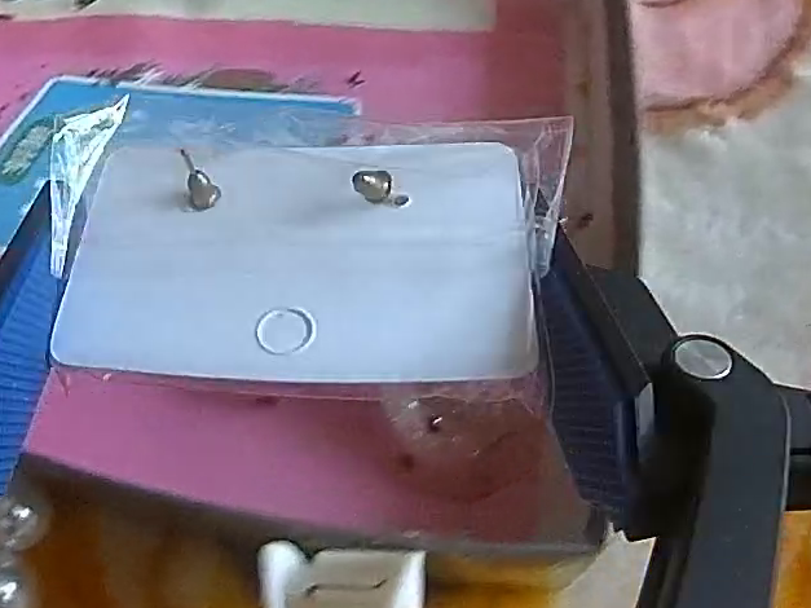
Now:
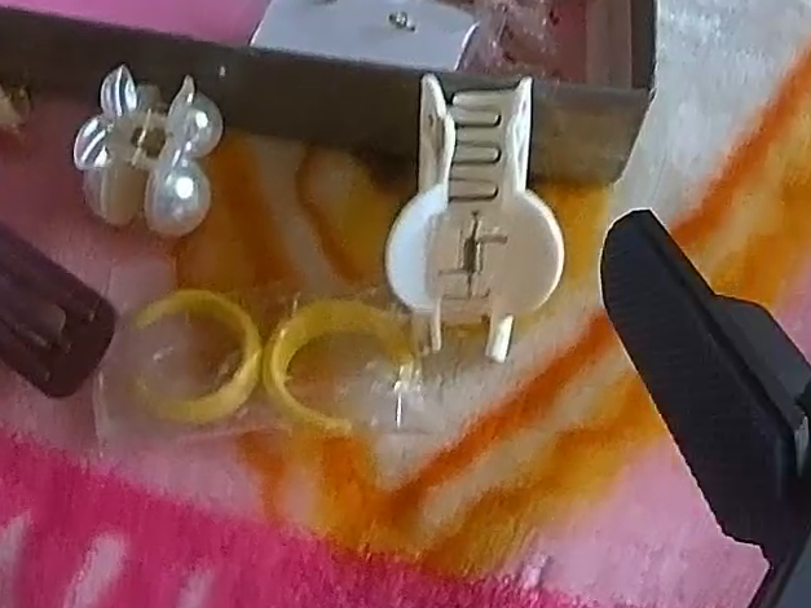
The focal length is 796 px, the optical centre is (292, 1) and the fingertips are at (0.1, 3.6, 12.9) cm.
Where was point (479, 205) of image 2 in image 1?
out of view
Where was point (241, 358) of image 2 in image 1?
out of view
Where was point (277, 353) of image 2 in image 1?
out of view
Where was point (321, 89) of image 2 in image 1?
[160, 507]
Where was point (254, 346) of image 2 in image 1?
out of view
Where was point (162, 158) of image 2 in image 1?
out of view
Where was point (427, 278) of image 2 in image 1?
out of view
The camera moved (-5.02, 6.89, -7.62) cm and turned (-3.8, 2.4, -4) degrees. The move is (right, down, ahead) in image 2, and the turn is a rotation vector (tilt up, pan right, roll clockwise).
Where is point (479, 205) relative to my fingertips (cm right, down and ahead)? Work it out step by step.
Match in image 1: out of view, so can't triangulate
Estimated depth ≈ 17.2 cm
Right of the camera ≈ 4.2 cm
Down from the camera ≈ 4.6 cm
Offset = (right, down, depth) − fingertips = (4.2, 4.6, 17.2) − (0.1, 3.6, 12.9) = (4.1, 1.0, 4.3) cm
Between the fingers? no
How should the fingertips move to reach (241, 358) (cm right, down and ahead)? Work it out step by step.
Match in image 1: out of view, so can't triangulate
Estimated depth ≈ 18.8 cm
Right of the camera ≈ -1.3 cm
Down from the camera ≈ 9.1 cm
Offset = (right, down, depth) − fingertips = (-1.3, 9.1, 18.8) − (0.1, 3.6, 12.9) = (-1.4, 5.5, 5.9) cm
Between the fingers? no
